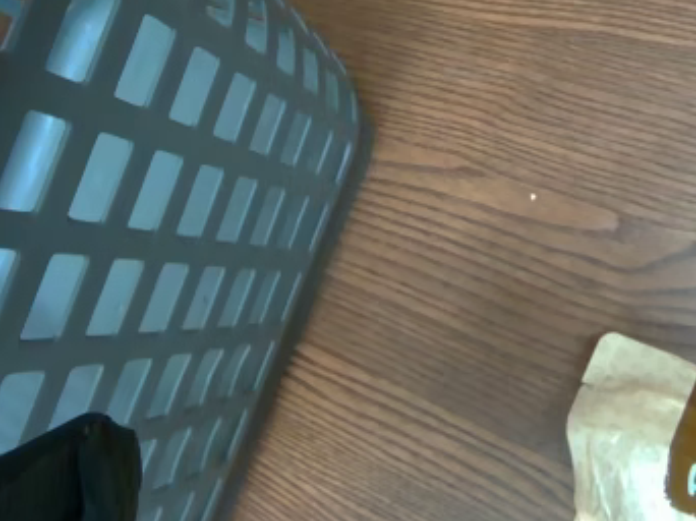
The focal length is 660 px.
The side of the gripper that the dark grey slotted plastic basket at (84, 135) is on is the left.
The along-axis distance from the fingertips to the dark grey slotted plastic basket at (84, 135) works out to 9.7 cm.
